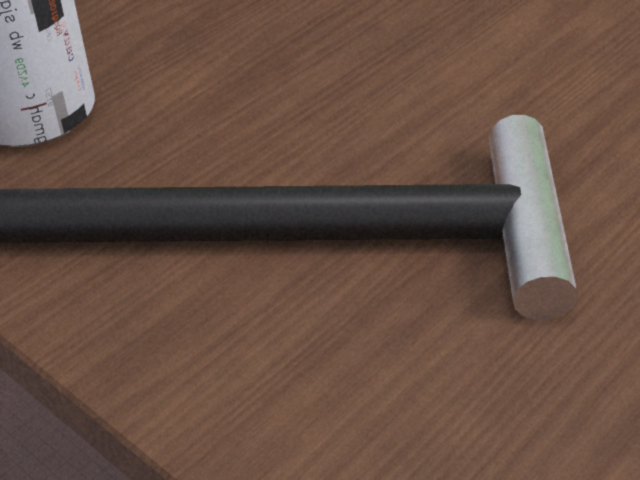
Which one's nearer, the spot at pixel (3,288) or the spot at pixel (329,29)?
spot at pixel (3,288)

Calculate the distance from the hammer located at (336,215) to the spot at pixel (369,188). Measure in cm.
2.0

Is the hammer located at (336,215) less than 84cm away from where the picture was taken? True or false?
True.

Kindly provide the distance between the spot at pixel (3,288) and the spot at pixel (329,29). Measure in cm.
25.4

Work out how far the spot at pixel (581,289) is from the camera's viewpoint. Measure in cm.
46.6

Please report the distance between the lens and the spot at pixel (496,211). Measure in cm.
47.3

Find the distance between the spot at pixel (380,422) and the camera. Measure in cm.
41.7

